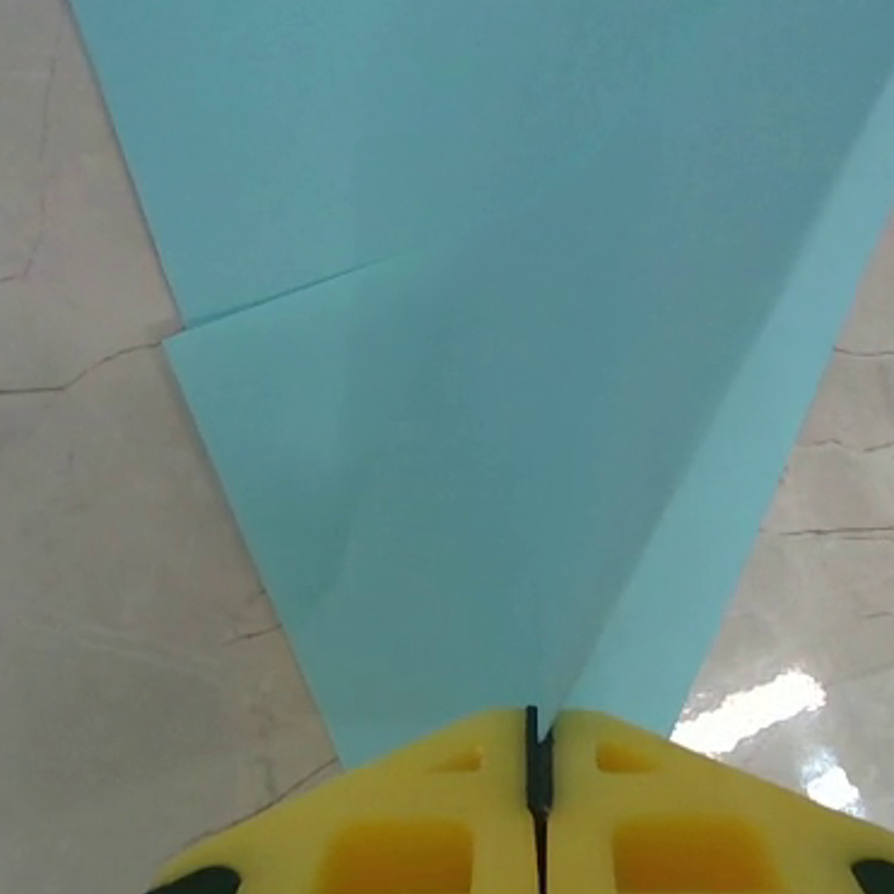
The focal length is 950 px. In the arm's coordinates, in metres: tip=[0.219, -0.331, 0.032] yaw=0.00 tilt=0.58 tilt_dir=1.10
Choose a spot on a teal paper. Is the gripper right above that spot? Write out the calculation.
Teal paper: pixel (490, 112)
Where the gripper would land: (501, 722)
Offset right in the image ≈ -0.001 m
Offset up in the image ≈ 0.070 m
Image right, in the arm's axes = (cos(yaw), sin(yaw)) = (cos(0.00), sin(0.00)) = (1.000, 0.000)
Image up, in the arm's axes = (-sin(yaw), cos(yaw)) = (0.000, 1.000)
Move = offset right × image right + offset up × image up = -0.001 × (1.000, 0.000) + 0.070 × (0.000, 1.000) = (-0.001, 0.070) m
New position = tip + move = (0.219, -0.331) + (-0.001, 0.070) = (0.218, -0.261) m
Length of the move = √((-0.001)² + 0.070²) = 0.070 m
Lined up (within 0.02 m)? 0.070 ≥ 0.02, so no
